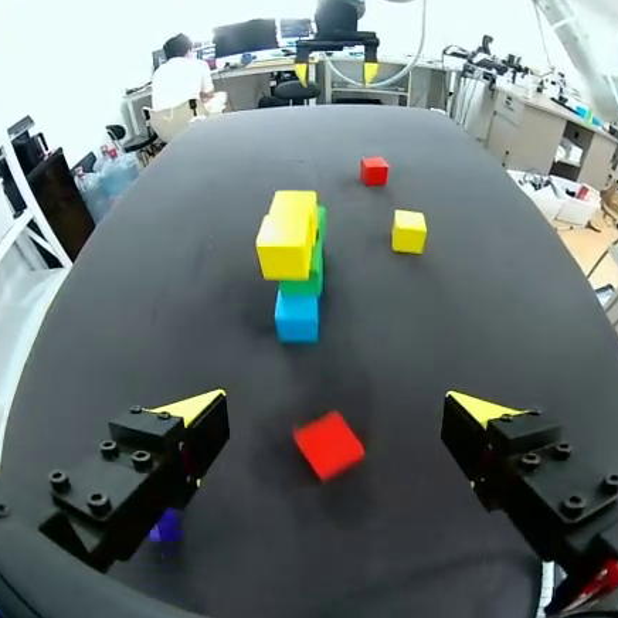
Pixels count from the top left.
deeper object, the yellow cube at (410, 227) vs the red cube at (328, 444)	the yellow cube
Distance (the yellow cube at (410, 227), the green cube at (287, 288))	5.4in
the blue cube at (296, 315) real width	1.2in
